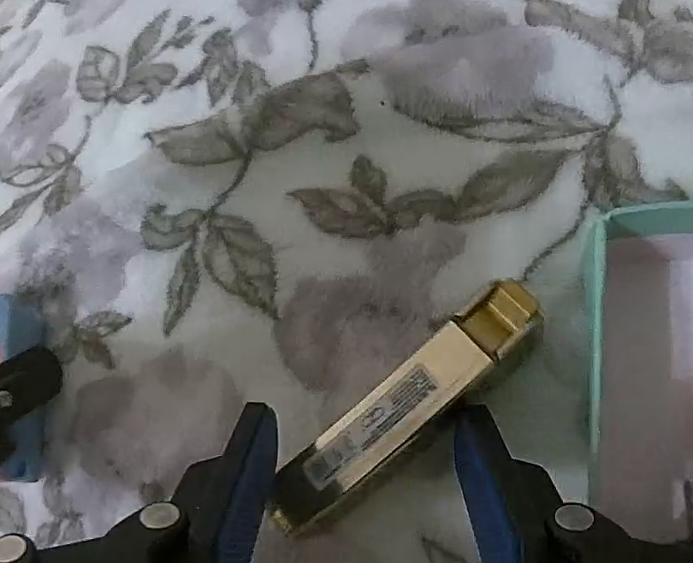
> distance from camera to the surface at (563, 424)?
Approx. 123 mm.
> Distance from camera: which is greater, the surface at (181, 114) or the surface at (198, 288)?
The surface at (181, 114).
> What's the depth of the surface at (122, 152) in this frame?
Approx. 196 mm.
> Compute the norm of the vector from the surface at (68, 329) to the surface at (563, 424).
Approx. 169 mm.
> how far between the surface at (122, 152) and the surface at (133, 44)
Approx. 68 mm.
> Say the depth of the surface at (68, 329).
Approx. 177 mm.
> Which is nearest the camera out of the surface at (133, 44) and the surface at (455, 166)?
The surface at (455, 166).
